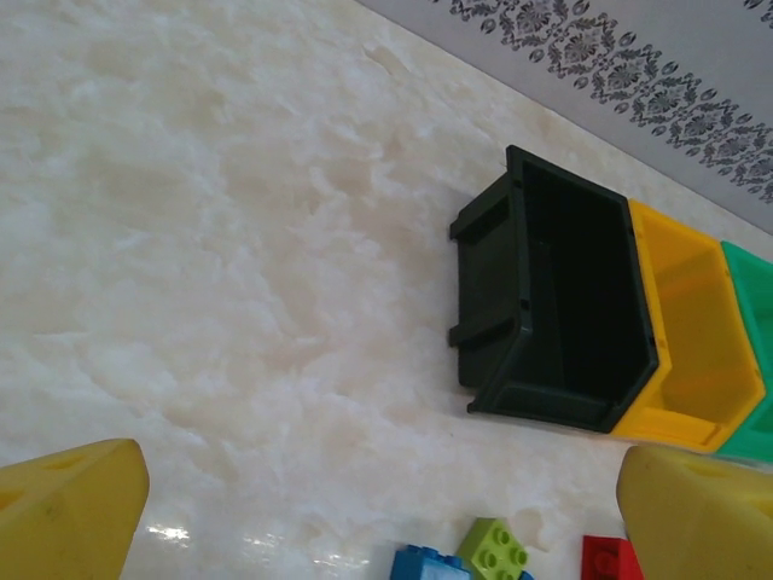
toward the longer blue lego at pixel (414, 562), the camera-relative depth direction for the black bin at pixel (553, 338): closer
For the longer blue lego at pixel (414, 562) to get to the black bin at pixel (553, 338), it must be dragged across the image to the right.
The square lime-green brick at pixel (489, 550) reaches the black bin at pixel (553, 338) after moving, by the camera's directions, 80 mm to the right, 113 mm up and 116 mm forward.
